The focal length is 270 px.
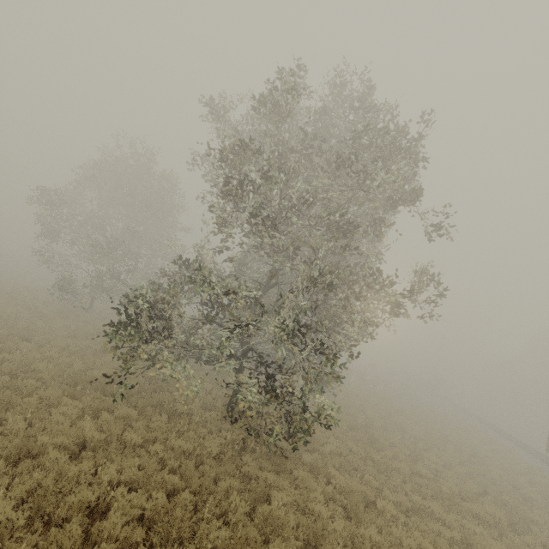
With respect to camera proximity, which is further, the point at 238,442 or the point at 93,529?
the point at 238,442

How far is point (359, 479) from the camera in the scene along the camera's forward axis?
10.8m

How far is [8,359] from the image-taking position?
11430 millimetres

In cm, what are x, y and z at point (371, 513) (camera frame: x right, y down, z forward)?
(307, 754, 866)

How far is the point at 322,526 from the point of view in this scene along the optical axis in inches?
298

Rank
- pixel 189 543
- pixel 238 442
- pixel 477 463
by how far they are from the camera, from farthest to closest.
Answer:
pixel 477 463 → pixel 238 442 → pixel 189 543

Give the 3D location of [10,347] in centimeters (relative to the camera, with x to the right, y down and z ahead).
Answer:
(-1171, 326, 1219)

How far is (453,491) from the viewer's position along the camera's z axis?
1258 centimetres

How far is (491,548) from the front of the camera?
8.48 m

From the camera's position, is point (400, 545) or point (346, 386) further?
point (346, 386)

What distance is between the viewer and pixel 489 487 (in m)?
13.9

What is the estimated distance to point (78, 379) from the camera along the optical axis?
10977 millimetres

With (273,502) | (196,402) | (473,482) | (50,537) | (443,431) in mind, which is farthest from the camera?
(443,431)

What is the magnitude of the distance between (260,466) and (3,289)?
27.4 meters

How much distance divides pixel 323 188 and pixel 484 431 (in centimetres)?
3470

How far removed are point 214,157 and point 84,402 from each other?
31.4ft

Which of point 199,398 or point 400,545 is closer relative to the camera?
point 400,545

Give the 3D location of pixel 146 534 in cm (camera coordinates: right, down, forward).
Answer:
(-278, 565, 595)

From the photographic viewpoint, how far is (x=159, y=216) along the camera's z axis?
84.6 feet
